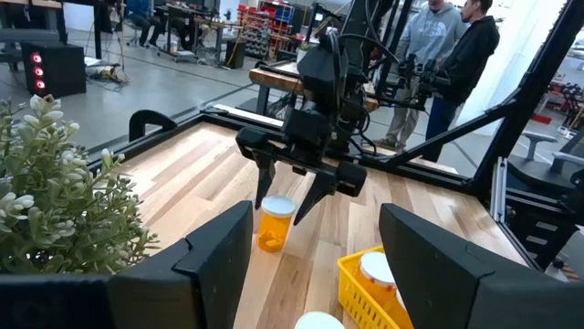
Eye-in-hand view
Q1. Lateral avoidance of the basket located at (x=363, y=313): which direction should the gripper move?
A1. Left

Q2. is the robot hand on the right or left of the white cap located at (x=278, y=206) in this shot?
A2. Right

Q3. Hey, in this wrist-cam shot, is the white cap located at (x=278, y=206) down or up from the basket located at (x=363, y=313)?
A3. Up

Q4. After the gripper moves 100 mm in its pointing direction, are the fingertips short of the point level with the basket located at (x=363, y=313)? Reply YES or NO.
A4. YES

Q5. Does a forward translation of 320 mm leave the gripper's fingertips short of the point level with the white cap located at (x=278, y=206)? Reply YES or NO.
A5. NO

